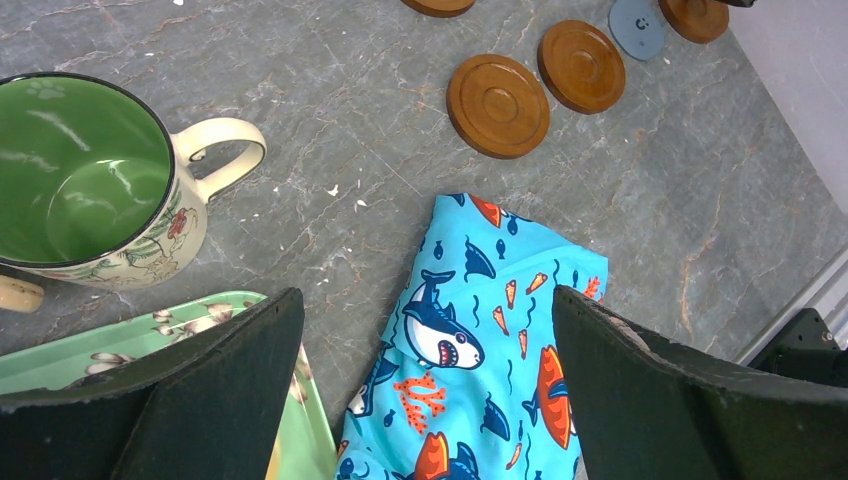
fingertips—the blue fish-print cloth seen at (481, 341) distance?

about 190 mm

